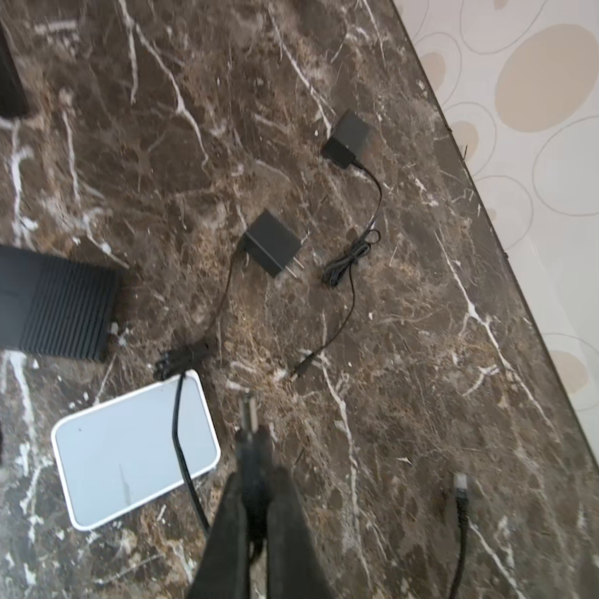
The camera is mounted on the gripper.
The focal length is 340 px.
What's the black adapter at pixel (347, 144)'s width? No need to be exact. Say it as you would aloud. -> four centimetres
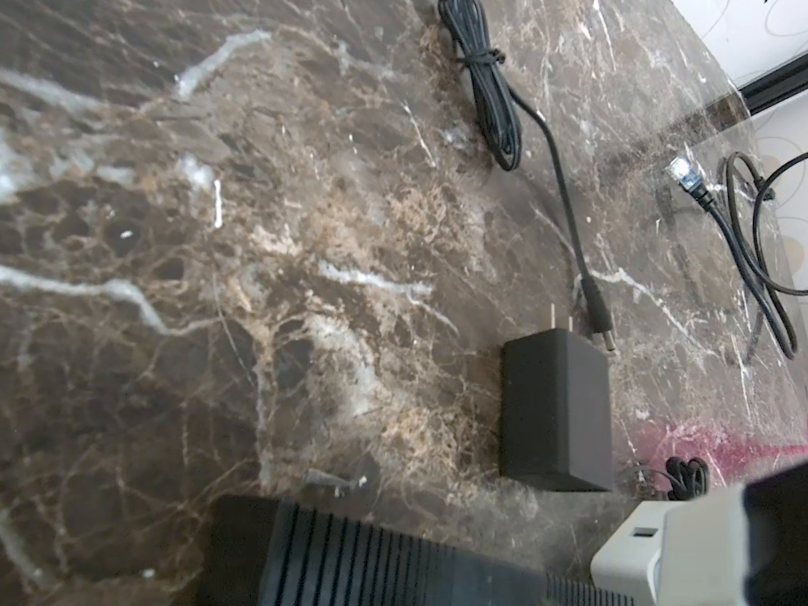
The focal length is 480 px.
What's the black wall adapter's width? No need to be exact. Say it as you would aloud. -> four centimetres
